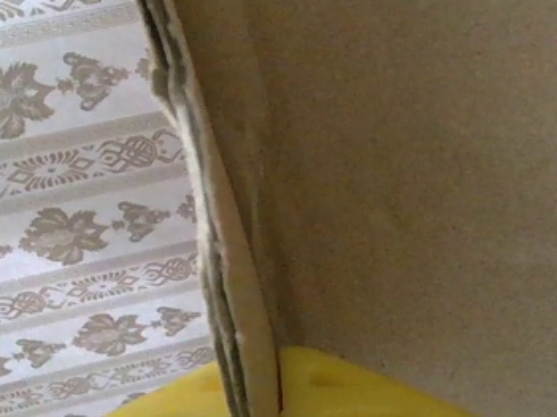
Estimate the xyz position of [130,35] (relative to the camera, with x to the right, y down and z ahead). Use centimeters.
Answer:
(-10.0, -11.7, 41.0)

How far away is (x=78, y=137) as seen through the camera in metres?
0.457

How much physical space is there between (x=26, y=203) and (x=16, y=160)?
0.043 metres

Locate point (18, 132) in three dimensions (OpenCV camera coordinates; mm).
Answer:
(-190, -56, 444)

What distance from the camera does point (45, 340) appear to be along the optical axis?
605mm

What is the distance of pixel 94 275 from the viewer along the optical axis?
1.839 feet

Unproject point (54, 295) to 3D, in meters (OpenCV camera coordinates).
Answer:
(-0.203, 0.078, 0.567)

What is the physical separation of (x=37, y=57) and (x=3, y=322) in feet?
0.924

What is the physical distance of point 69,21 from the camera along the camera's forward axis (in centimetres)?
39.4

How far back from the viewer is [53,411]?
27.05 inches

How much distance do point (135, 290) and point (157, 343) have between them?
8.6 cm

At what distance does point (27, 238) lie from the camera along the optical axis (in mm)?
514

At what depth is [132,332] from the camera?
625mm

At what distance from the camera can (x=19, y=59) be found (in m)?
0.405

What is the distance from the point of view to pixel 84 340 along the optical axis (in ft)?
2.026
